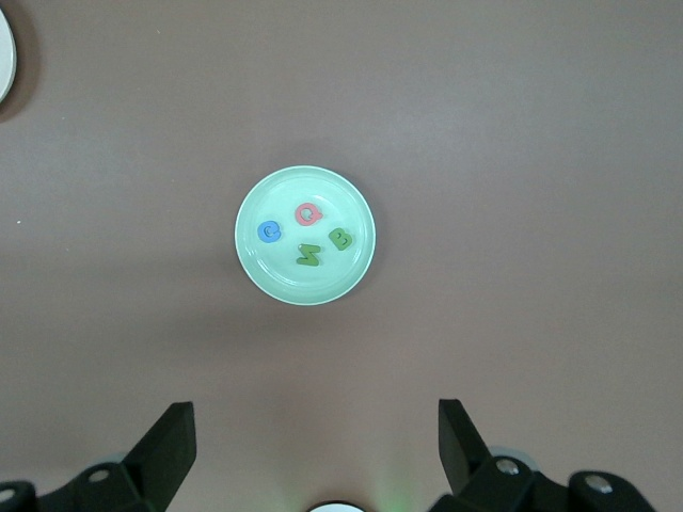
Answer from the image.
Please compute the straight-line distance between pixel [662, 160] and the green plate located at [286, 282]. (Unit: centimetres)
Approx. 56.0cm.

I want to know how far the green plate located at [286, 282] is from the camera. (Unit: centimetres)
Approx. 61.0cm.

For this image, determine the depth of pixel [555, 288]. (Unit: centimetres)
Approx. 61.1cm.

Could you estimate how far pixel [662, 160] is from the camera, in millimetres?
Approx. 574mm.

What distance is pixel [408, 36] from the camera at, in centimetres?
Approx. 55.4cm.

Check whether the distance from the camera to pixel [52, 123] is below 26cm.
No.

